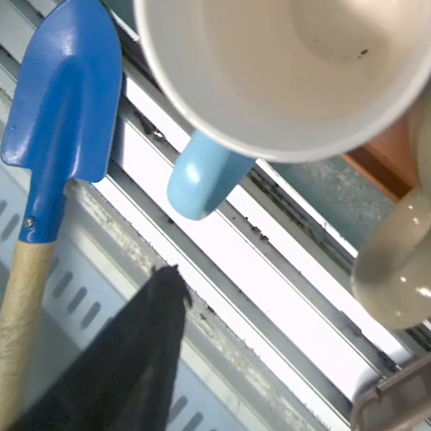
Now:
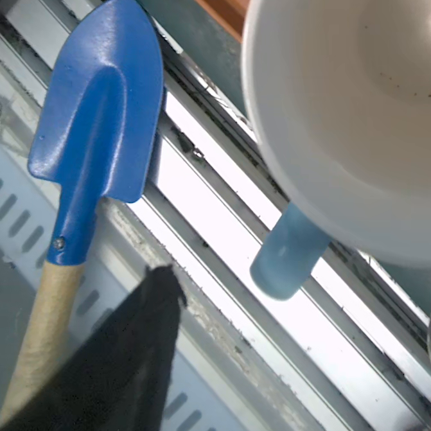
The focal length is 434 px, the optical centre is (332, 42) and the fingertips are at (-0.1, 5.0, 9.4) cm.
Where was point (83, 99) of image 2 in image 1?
[49, 89]
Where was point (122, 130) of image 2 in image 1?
[85, 115]
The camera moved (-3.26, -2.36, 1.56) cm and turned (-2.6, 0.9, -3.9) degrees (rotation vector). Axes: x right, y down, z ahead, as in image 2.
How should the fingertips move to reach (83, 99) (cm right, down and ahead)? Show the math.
In image 1: (49, 89)
Lens distortion: small
Corrected for the turn = (49, 89) rotated by (2.6, -0.9, 3.9) degrees = (38, 50)
Parallax in y = 50 - 99 = -49 px
Pixels from centre = 50 - 42 = 8 px
Depth = (focal length * move down - pixels from centre * move ahead) / parallax = (434 * (-2.36) - 8 * 1.56) / (-49) = (-1024.24 - 12.48) / (-49) = -1036.72 / (-49) = 21.2 cm
Right of the camera ≈ -12.2 cm
Down from the camera ≈ 2.6 cm
From the fingertips = (right, down, depth) - fingertips = (-12.2, 2.6, 21.2) - (-0.1, 5.0, 9.4) = (-12.1, -2.4, 11.8) cm
Between the fingers? no
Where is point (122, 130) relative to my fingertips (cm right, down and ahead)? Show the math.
In image 1: (85, 115)
Lens distortion: small
Corrected for the turn = (85, 115) rotated by (2.6, -0.9, 3.9) degrees = (74, 78)
Parallax in y = 78 - 130 = -52 px
Pixels from centre = 78 - 42 = 36 px
Depth = (focal length * move down - pixels from centre * move ahead) / parallax = (434 * (-2.36) - 36 * 1.56) / (-52) = (-1024.24 - 56.16) / (-52) = -1080.4 / (-52) = 20.8 cm
Right of the camera ≈ -10.1 cm
Down from the camera ≈ 4.0 cm
From the fingertips = (right, down, depth) - fingertips = (-10.1, 4.0, 20.8) - (-0.1, 5.0, 9.4) = (-10.0, -1.0, 11.4) cm
Between the fingers? no
